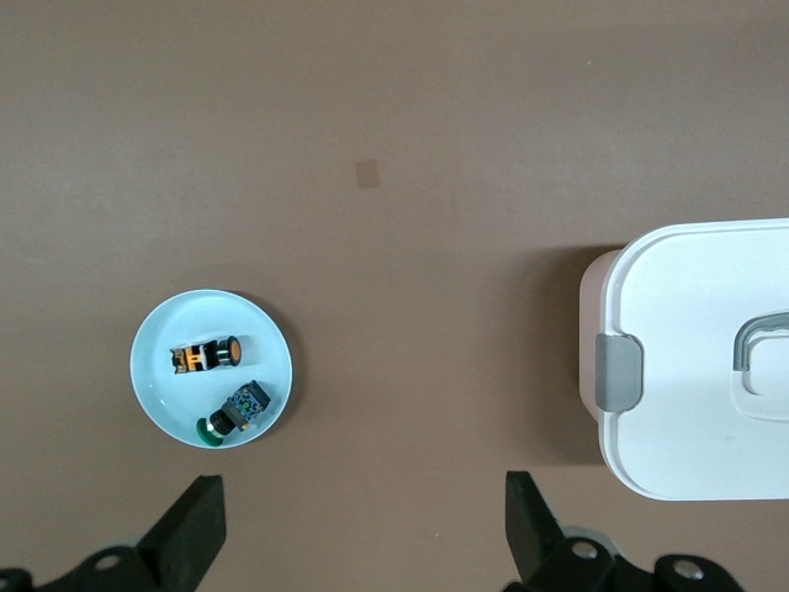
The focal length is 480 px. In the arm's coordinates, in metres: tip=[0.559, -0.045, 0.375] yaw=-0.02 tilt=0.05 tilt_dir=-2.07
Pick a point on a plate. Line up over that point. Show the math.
Plate: pixel (199, 315)
Spot straight below the gripper: (398, 309)
Offset right in the image ≈ -0.229 m
Offset up in the image ≈ -0.002 m
Image right, in the arm's axes = (cos(yaw), sin(yaw)) = (cos(-0.02), sin(-0.02)) = (1.000, -0.020)
Image up, in the arm's axes = (-sin(yaw), cos(yaw)) = (0.020, 1.000)
Move = offset right × image right + offset up × image up = -0.229 × (1.000, -0.020) + (-0.002) × (0.020, 1.000) = (-0.229, 0.003) m
Target = tip + move = (0.559, -0.045) + (-0.229, 0.003) = (0.330, -0.042) m
Distance to move = √((-0.229)² + 0.003²) = 0.229 m
Lined up already (within 0.02 m)? 0.229 ≥ 0.02, so no
